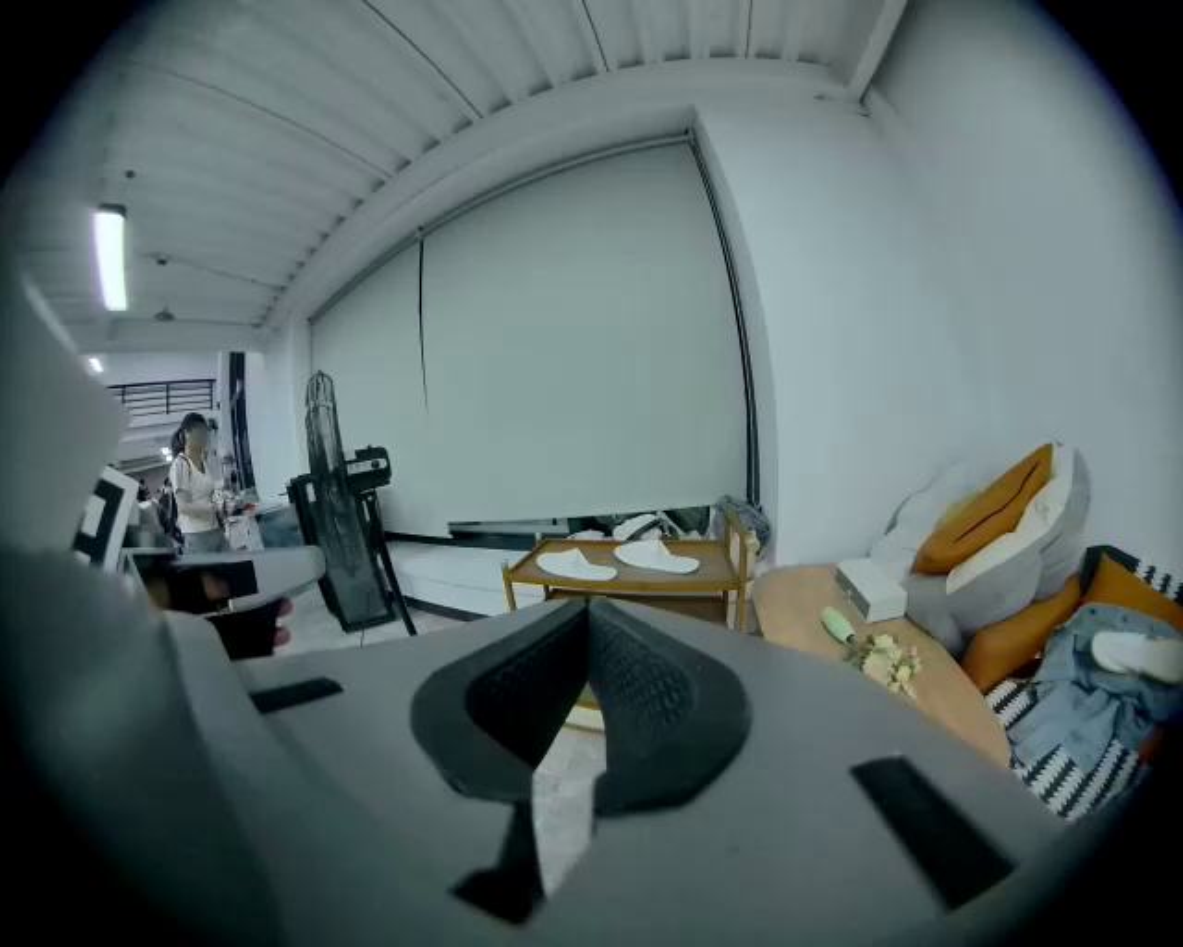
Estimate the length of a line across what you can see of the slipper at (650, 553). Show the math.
Actual span ≈ 24.4 cm
Endpoints: (616, 548), (697, 561)
Apparent span = √((697 - 616)² + (561 - 548)²) = 82 px
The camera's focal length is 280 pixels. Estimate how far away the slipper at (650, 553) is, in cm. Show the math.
Depth = focal length · actual span / apparent span = 280 · 24.4 / 82 = 83.3 cm
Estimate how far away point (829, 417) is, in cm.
81.4
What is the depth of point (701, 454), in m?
1.21
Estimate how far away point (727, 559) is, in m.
0.72
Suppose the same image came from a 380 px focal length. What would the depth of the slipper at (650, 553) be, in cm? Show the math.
Depth = focal length · actual span / apparent span = 380 · 24.4 / 82 = 113.1 cm
